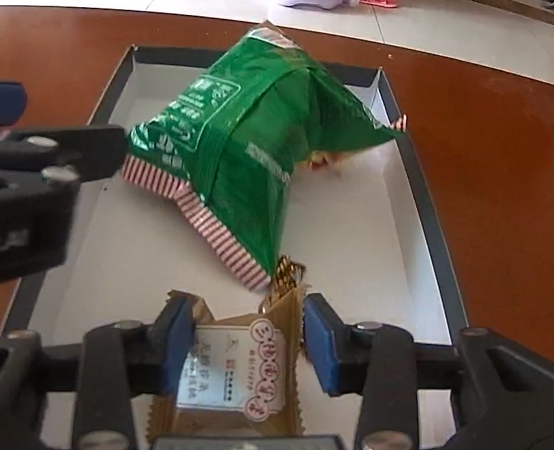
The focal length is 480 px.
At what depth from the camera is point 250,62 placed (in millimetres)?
230

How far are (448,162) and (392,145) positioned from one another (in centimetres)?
6.1

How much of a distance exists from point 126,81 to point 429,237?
203mm

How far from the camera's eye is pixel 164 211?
0.251 metres

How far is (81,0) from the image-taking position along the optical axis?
5.081ft

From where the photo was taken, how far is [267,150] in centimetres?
20.8

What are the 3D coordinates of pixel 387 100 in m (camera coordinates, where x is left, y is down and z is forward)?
(-0.073, -0.081, 0.306)

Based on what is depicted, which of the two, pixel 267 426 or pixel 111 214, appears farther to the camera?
pixel 111 214

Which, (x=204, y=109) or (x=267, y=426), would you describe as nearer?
(x=267, y=426)

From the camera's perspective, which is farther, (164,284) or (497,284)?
(497,284)

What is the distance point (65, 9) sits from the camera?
0.428 metres

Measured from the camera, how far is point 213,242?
22.2 centimetres

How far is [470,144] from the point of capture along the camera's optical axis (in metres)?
0.349

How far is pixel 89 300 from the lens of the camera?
0.682 feet

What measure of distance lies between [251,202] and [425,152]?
0.556 ft

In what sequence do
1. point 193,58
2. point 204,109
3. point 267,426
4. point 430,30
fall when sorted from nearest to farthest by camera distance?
point 267,426 < point 204,109 < point 193,58 < point 430,30

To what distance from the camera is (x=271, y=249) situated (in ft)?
0.708

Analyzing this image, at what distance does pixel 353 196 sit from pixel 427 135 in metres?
0.103

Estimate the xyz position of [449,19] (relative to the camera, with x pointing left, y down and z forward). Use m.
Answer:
(-0.743, -0.847, 1.831)

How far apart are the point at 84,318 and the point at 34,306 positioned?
0.99 inches

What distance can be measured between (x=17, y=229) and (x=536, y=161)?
37.2 cm

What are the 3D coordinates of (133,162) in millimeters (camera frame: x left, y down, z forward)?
(74, -32, 243)

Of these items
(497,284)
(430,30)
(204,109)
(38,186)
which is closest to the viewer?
(38,186)
